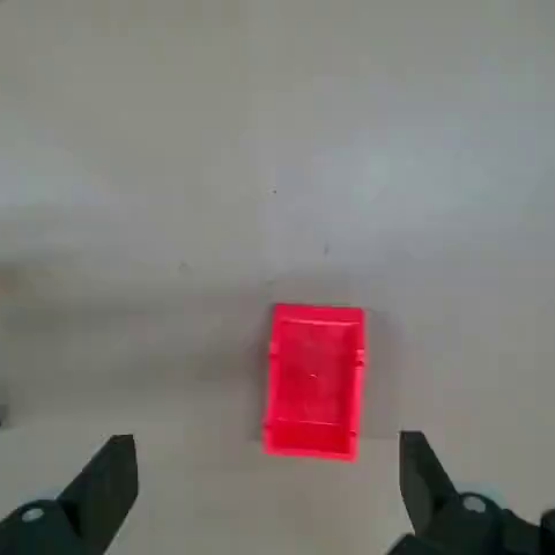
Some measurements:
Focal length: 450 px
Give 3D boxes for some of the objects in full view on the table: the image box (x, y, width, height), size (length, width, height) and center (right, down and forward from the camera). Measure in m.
- red plastic tray: [264, 304, 103, 156], [0.177, 0.112, 0.077], [0.047, 0.125, 0.560] m

